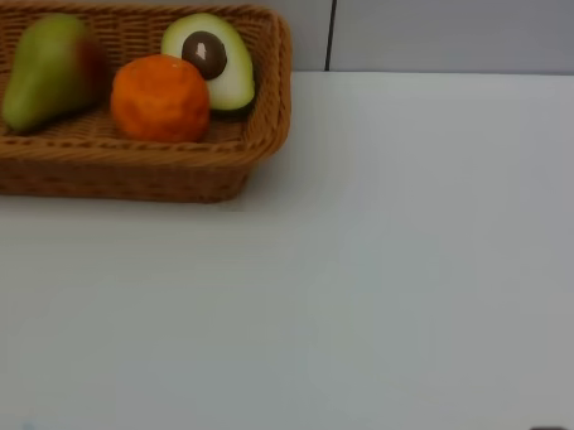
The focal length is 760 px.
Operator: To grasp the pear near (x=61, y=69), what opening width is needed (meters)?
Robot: 0.076
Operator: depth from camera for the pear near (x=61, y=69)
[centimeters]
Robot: 56.8
